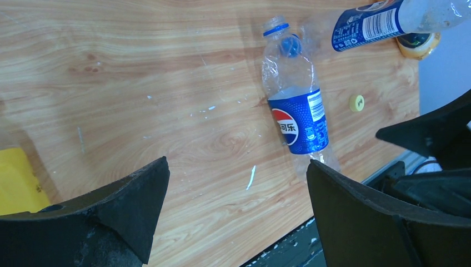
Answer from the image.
**Question:** Would the yellow bottle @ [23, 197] need to be nudged right or left to be horizontally centred in the image?
**Answer:** right

**Question:** Is the label narrow enough to fit between fingers that open to 3 centimetres?
**Answer:** nope

**Question:** The label is where the yellow bottle has to end up. Which way does it move, left or right?
**Answer:** right

**Question:** Moving the yellow bottle toward the label: up or down, as seen in the picture?
**Answer:** up

**Question:** which direction in depth does the label travel to get to the yellow bottle: farther from the camera or closer to it?
**Answer:** closer

